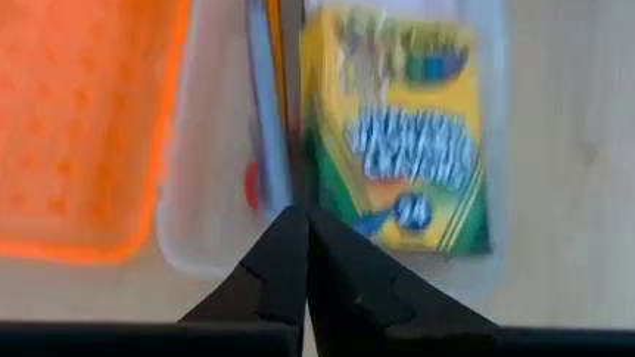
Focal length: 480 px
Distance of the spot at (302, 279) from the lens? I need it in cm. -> 7cm
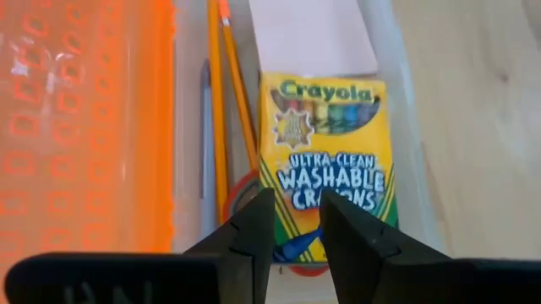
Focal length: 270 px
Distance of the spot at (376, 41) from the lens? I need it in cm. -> 19cm
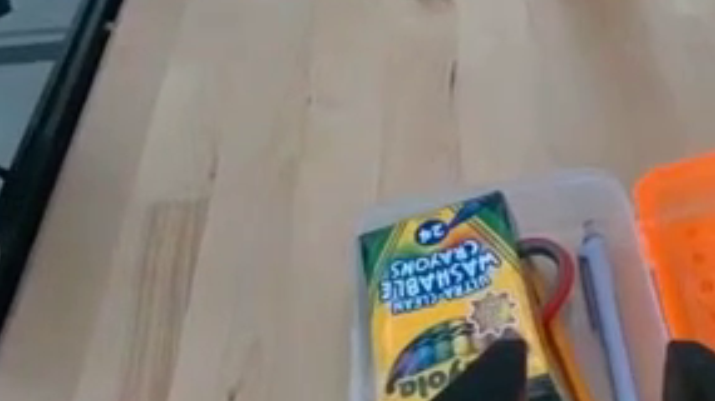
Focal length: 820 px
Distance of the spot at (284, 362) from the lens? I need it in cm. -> 39cm
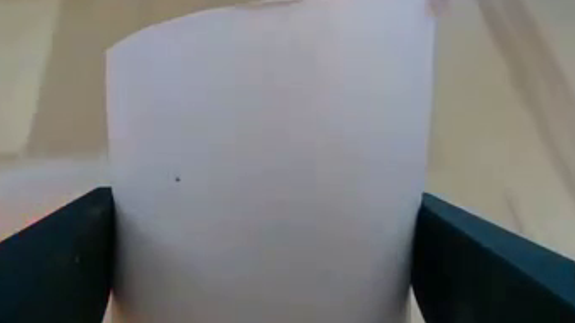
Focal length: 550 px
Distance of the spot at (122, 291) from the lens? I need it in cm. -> 10cm
